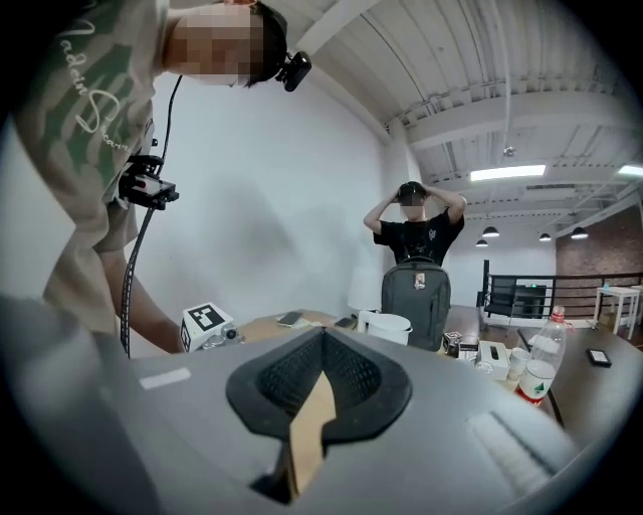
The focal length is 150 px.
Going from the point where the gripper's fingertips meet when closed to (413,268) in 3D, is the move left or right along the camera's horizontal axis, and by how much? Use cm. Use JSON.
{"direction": "right", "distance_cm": 40.0}

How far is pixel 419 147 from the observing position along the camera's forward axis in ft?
5.029

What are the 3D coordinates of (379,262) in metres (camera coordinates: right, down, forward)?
(0.503, 0.080, 1.357)

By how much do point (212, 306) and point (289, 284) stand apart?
1.688 ft

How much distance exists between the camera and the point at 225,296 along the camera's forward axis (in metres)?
0.551

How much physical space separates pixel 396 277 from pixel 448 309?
0.937ft

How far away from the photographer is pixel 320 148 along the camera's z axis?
90.6 cm

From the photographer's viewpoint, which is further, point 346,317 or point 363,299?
point 346,317

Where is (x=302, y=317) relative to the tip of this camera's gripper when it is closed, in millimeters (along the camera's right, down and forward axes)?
(-99, 249, 569)

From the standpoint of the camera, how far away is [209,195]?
50.9 cm

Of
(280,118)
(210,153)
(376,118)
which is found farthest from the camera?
(376,118)

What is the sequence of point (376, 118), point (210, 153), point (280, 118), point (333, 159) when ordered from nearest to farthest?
point (210, 153) < point (280, 118) < point (333, 159) < point (376, 118)

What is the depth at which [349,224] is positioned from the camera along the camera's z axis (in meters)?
1.072

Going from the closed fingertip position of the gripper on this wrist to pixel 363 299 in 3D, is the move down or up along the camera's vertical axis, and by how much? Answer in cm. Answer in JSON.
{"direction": "down", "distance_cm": 14.5}

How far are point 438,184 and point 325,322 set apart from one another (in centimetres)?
389.2

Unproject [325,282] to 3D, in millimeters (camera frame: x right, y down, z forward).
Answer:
(-2, 176, 913)

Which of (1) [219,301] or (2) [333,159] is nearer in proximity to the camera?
(1) [219,301]

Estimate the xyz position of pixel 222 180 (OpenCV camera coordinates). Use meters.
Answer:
(-0.443, -0.314, 0.539)

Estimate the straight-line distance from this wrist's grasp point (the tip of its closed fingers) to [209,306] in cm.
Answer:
26.0

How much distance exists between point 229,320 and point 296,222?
618 mm

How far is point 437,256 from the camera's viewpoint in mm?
793

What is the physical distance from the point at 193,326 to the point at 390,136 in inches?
90.85

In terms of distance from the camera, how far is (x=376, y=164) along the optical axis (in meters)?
1.403

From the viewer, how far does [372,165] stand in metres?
1.342

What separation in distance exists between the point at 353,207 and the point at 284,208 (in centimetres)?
56.9

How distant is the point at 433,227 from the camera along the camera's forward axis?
2.621ft
